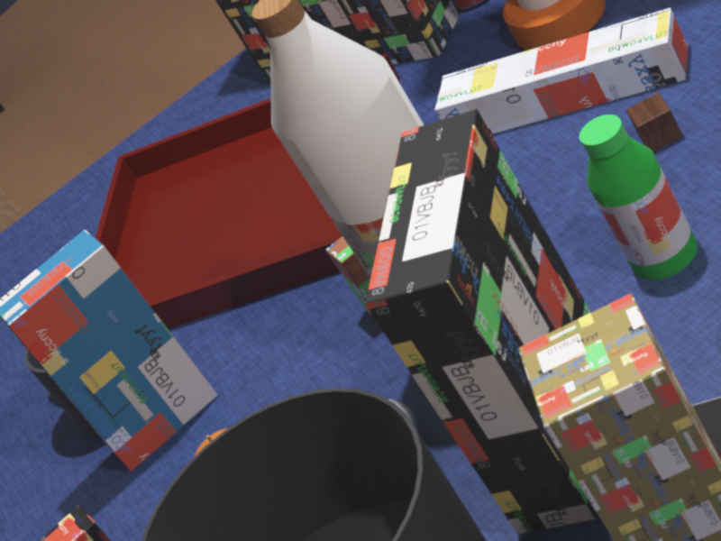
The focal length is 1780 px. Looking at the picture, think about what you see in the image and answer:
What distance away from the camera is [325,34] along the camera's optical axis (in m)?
1.148

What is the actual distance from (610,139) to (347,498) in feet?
0.993

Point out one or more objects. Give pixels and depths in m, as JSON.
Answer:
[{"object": "cube", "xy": [654, 122], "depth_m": 1.349}, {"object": "bottle", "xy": [636, 200], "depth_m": 1.212}]

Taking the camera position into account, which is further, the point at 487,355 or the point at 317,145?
the point at 317,145

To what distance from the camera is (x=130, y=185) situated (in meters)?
1.695

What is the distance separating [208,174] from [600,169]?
0.539 meters

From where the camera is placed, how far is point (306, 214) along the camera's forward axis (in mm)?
1526

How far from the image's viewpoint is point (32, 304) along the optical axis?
4.248ft

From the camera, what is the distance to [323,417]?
117.0cm

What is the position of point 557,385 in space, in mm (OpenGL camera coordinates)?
(102, -60, -920)

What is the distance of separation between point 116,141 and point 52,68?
19.05 inches

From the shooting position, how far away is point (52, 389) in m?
1.415

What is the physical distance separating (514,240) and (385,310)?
130mm

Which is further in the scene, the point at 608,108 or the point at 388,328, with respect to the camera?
the point at 608,108

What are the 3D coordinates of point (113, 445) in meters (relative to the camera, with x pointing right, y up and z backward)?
(-0.191, -0.135, -1.369)

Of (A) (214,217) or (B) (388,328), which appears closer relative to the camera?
(B) (388,328)

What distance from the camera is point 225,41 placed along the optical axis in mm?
3716

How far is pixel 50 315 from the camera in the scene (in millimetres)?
1304
